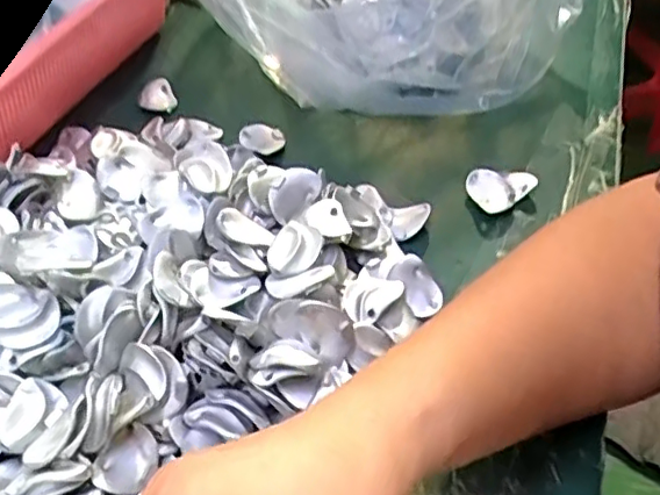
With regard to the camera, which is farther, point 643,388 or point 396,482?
point 643,388

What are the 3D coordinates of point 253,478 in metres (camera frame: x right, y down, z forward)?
(-0.021, 0.064, 0.188)

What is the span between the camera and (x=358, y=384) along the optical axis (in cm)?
23.0

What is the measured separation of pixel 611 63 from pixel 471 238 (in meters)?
0.205

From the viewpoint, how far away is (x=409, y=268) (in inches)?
14.60

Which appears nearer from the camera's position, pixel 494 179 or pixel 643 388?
pixel 643 388

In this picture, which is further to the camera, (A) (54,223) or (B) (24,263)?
(A) (54,223)

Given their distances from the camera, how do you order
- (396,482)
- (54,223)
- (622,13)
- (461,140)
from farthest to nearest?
1. (622,13)
2. (461,140)
3. (54,223)
4. (396,482)

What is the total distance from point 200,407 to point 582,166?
0.964ft

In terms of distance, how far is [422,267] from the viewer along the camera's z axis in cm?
37.0

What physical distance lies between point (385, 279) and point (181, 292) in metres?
0.112

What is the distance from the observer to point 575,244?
0.291 m

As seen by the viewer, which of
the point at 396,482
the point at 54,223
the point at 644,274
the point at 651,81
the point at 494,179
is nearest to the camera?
the point at 396,482

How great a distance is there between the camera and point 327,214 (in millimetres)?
373

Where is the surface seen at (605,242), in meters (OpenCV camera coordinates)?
(0.118, -0.002, 0.289)

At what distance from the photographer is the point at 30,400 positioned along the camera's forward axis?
0.305 m

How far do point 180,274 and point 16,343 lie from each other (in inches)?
3.25

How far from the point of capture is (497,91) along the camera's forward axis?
487 mm

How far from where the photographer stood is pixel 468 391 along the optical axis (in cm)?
23.4

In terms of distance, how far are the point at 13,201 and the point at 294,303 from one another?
0.168 metres

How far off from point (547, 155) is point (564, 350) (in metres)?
0.229

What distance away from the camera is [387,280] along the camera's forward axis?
0.373 meters

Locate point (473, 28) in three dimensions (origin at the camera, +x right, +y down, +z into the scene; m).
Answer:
(0.107, -0.164, 0.505)
